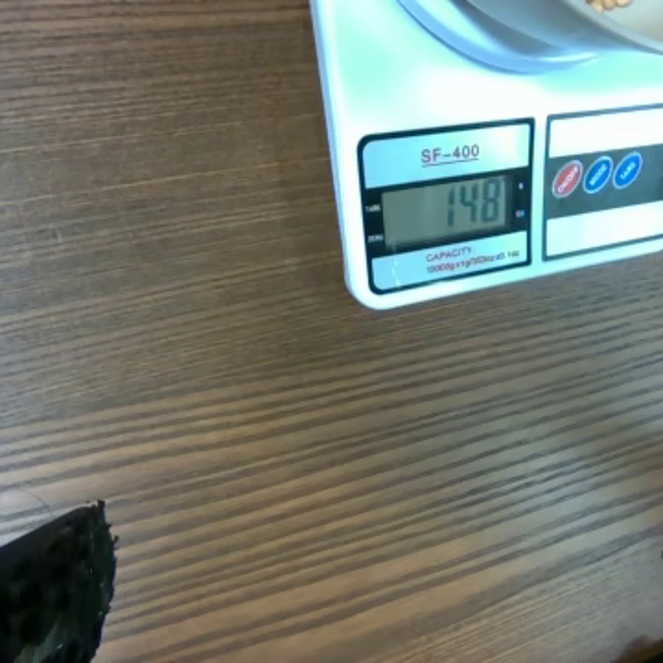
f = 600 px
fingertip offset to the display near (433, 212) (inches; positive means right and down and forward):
0, -1, 5
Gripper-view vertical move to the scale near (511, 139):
up
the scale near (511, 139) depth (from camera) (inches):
8
